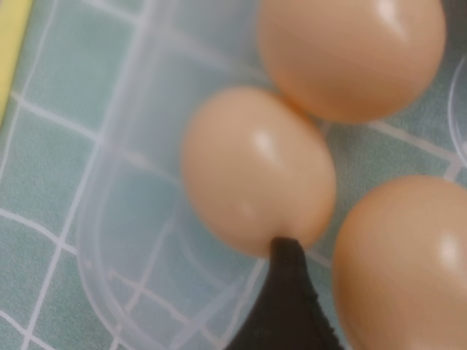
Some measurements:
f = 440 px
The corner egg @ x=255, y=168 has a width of 4.4 centimeters.
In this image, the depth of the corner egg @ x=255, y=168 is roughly 12.0 centimeters.
